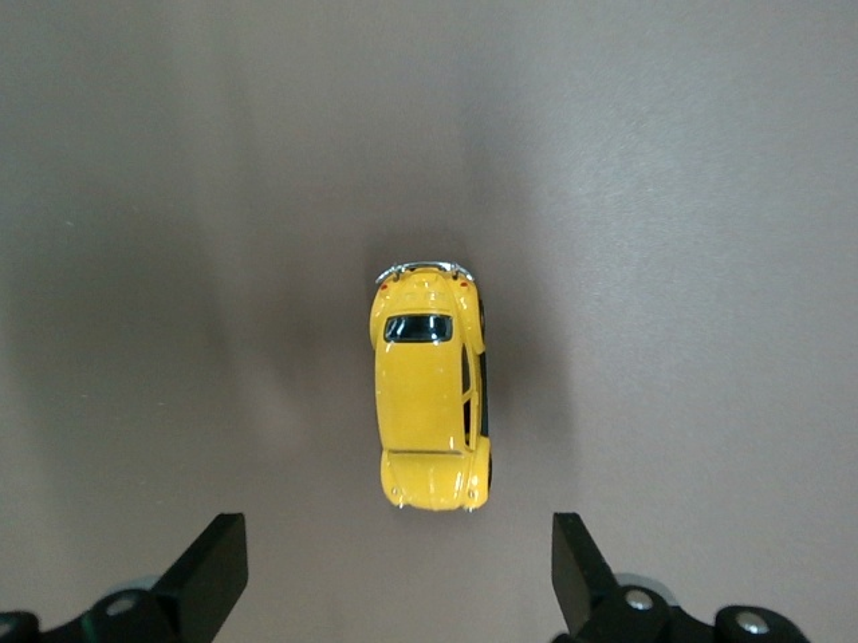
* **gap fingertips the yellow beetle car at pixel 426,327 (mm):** 70
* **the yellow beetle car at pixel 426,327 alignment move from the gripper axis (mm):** right: 8; up: 59
